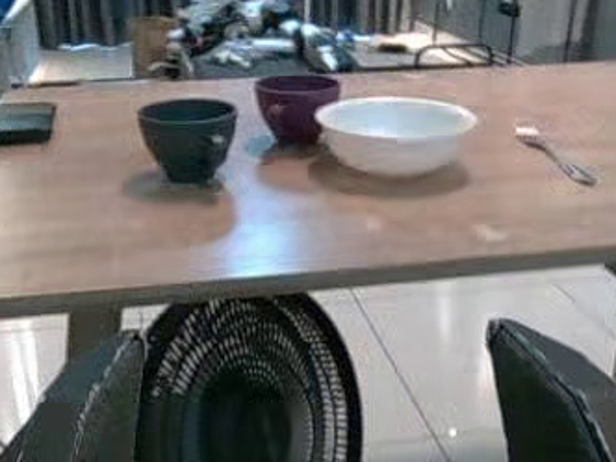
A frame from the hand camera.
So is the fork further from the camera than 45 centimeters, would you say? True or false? true
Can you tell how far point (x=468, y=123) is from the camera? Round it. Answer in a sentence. It's roughly 79 centimeters from the lens.
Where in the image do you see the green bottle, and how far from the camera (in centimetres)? I can't tell, because I don't see any green bottle.
